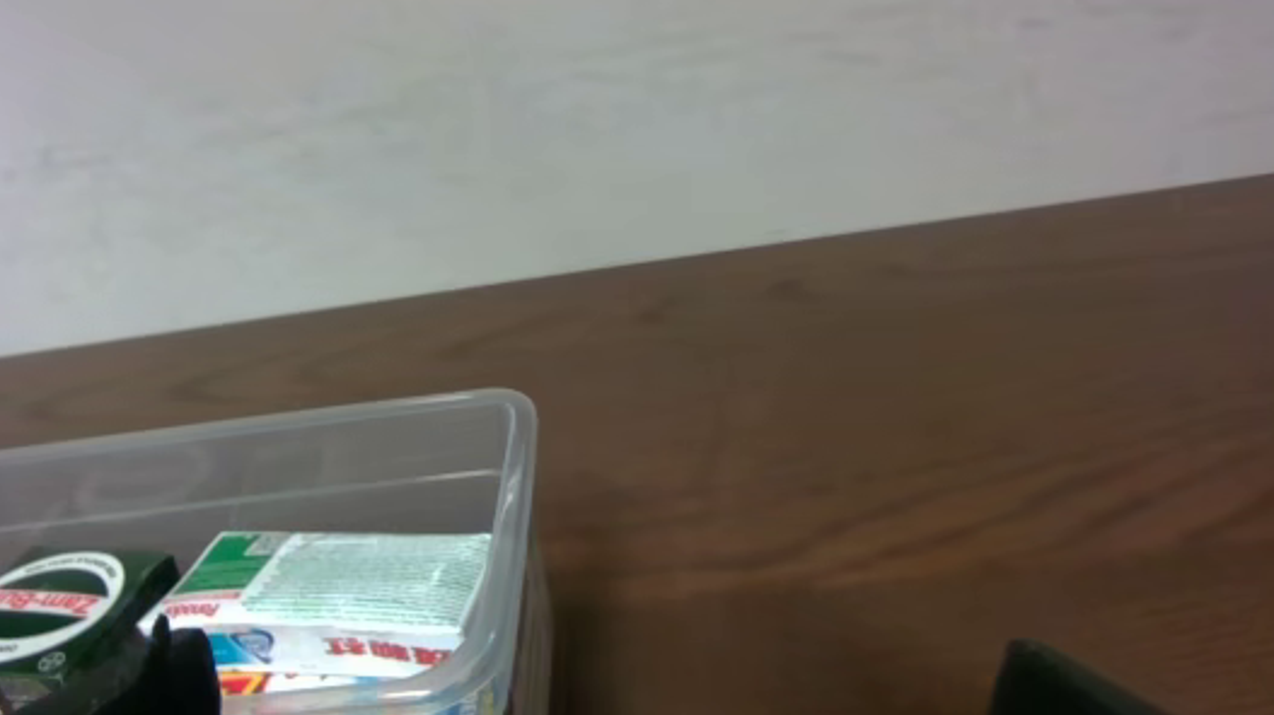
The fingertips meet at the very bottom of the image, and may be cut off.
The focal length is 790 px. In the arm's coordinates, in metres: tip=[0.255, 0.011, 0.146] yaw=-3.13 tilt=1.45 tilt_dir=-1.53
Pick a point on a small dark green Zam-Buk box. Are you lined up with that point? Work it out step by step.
Small dark green Zam-Buk box: pixel (47, 619)
Going straight down, the gripper lands: below the picture
Offset right in the picture ≈ -0.221 m
Offset up in the picture ≈ 0.134 m
Picture right, in the arm's axes = (cos(yaw), sin(yaw)) = (cos(-3.13), sin(-3.13)) = (-1.000, -0.012)
Picture up, in the arm's axes = (-sin(yaw), cos(yaw)) = (0.012, -1.000)
Move = offset right × picture right + offset up × picture up = -0.221 × (-1.000, -0.012) + 0.134 × (0.012, -1.000) = (0.223, -0.131) m
New position = tip + move = (0.255, 0.011) + (0.223, -0.131) = (0.478, -0.120) m
Length of the move = √(0.223² + (-0.131)²) = 0.259 m
Lined up (within 0.02 m)? 0.259 ≥ 0.02, so no
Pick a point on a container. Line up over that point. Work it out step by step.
Container: pixel (402, 464)
Going straight down, the gripper lands: below the picture
Offset right in the picture ≈ -0.096 m
Offset up in the picture ≈ 0.184 m
Picture right, in the arm's axes = (cos(yaw), sin(yaw)) = (cos(-3.13), sin(-3.13)) = (-1.000, -0.012)
Picture up, in the arm's axes = (-sin(yaw), cos(yaw)) = (0.012, -1.000)
Move = offset right × picture right + offset up × picture up = -0.096 × (-1.000, -0.012) + 0.184 × (0.012, -1.000) = (0.098, -0.183) m
New position = tip + move = (0.255, 0.011) + (0.098, -0.183) = (0.353, -0.172) m
Length of the move = √(0.098² + (-0.183)²) = 0.208 m
Lined up before moving (within 0.02 m)? 0.208 ≥ 0.02, so no
